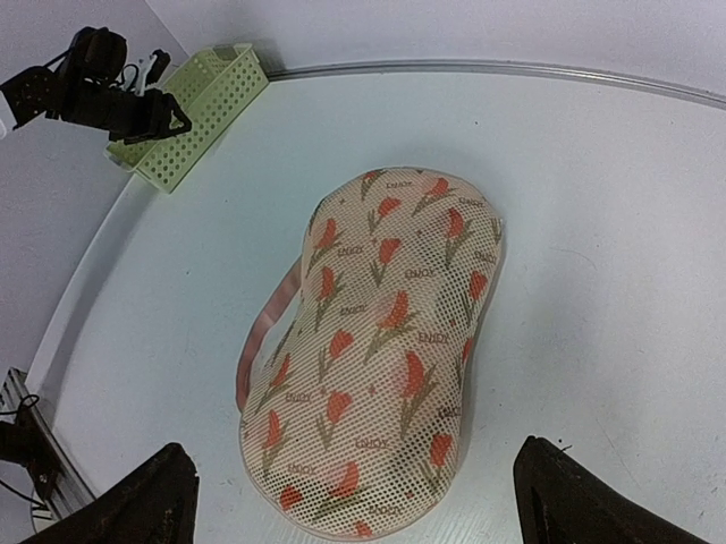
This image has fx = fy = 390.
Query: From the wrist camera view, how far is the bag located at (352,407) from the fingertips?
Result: 16.2 centimeters away.
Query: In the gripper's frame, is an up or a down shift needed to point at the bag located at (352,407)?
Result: Go down.
